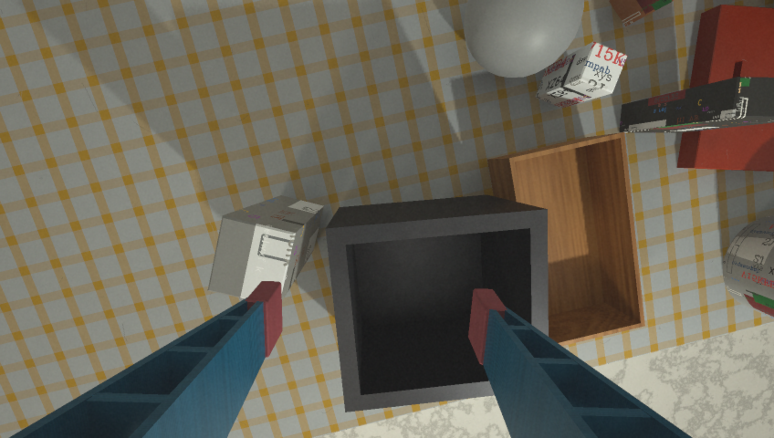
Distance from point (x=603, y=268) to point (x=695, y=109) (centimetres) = 12.1
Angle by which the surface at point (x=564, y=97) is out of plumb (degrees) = 0
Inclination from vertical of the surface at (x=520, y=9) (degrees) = 65
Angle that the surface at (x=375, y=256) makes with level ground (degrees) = 0
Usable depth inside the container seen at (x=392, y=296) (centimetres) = 7.9
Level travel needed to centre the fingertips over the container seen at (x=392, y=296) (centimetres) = 4.2
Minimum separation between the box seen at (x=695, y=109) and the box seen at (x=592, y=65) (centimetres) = 4.1
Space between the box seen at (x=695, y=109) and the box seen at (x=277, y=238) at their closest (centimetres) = 22.4
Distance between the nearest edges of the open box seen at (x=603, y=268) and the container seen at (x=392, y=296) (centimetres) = 0.5
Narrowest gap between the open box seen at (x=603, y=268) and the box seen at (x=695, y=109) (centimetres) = 2.5
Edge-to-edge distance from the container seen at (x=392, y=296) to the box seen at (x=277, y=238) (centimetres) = 1.1
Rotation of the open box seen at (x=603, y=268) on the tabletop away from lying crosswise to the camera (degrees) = 77
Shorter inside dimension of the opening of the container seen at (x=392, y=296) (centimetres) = 8.1
